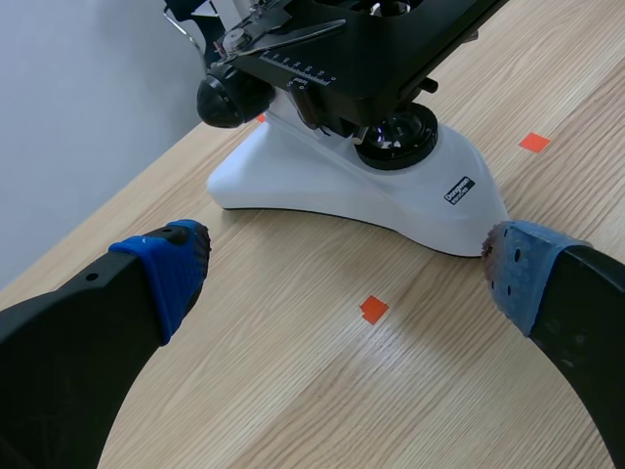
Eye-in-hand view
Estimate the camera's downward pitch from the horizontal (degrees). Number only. 51
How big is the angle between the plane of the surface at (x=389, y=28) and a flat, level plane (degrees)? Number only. 5
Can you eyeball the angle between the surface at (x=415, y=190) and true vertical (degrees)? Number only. 62
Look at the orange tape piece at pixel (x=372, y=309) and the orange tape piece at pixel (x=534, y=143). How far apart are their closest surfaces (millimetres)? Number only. 196
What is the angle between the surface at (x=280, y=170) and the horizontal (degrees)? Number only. 28
